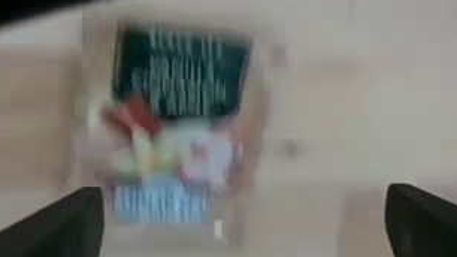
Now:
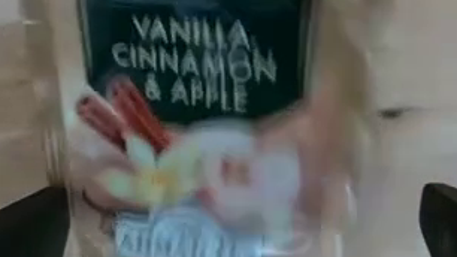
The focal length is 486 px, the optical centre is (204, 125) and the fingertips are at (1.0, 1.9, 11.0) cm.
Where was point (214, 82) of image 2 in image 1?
[191, 99]
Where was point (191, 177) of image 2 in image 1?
[171, 156]
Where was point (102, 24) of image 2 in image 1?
[129, 60]
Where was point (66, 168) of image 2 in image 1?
[87, 149]
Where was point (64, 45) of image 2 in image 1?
[103, 71]
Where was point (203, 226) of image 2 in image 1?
[174, 187]
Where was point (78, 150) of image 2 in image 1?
[97, 140]
